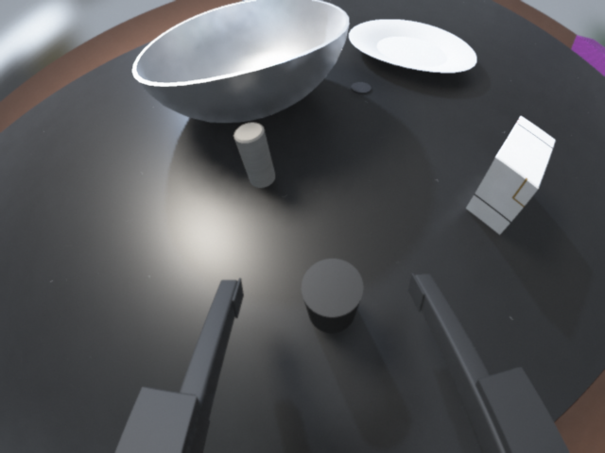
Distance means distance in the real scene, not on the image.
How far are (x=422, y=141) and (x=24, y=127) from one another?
68.2cm

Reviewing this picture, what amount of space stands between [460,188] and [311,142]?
125mm

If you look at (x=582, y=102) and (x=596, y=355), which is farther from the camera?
(x=582, y=102)

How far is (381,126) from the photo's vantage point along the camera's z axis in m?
0.24

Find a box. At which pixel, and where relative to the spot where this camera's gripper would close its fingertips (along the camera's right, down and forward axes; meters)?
(512, 176), offset (0.111, -0.058, 0.003)

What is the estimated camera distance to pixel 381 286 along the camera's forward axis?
167 mm

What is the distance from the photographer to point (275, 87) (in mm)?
184

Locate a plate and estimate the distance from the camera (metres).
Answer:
[413, 45], 0.315 metres

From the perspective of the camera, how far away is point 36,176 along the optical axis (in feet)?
0.89

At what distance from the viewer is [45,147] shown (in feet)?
0.99

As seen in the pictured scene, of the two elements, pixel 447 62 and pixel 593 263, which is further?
pixel 447 62

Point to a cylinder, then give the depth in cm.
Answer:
(332, 294), 12.4 cm

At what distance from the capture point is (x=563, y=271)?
0.502 ft

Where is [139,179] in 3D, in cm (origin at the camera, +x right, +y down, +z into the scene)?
(-14.7, -4.2, 23.3)

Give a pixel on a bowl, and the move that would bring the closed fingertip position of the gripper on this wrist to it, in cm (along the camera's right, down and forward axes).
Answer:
[240, 50], offset (-8.5, -23.7, 16.1)

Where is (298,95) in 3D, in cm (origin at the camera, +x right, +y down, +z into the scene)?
(-0.3, -10.2, 21.2)

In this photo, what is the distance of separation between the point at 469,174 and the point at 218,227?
0.20 m

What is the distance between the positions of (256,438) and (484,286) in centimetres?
16.3

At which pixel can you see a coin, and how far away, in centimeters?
(361, 88), 26.7 centimeters

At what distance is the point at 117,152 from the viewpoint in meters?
0.26

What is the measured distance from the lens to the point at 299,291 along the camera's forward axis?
17.0 cm

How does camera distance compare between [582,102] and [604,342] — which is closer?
[604,342]
